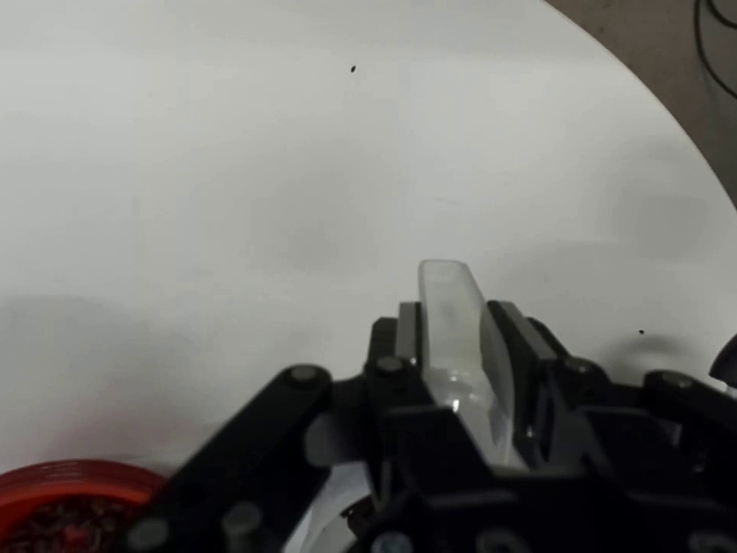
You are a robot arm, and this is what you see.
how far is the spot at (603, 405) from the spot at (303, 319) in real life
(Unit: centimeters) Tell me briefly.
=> Going straight from the spot at (303, 319) to the spot at (603, 405) covers 23.3 centimeters.
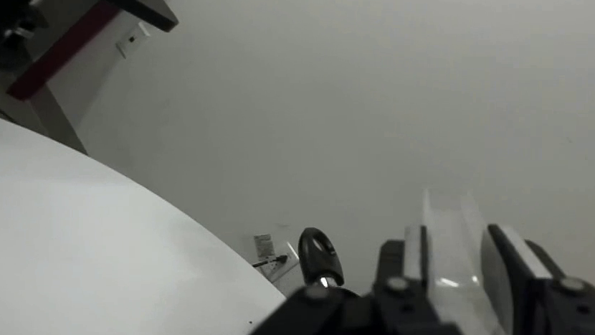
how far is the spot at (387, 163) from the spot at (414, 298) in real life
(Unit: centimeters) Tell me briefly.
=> Going straight from the spot at (414, 298) to the spot at (387, 163) covers 145.3 centimeters.
